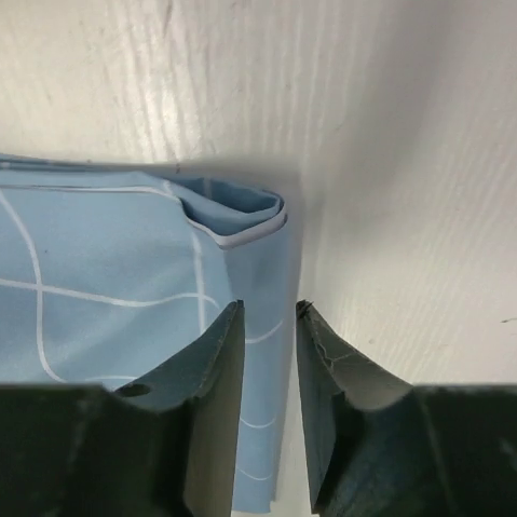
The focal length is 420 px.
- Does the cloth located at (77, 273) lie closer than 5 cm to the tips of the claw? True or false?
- false
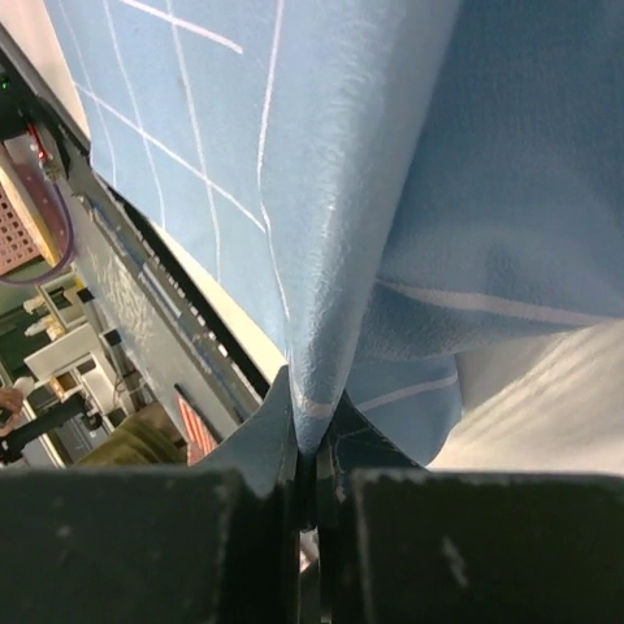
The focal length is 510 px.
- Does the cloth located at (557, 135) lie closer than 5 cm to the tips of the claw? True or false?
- false
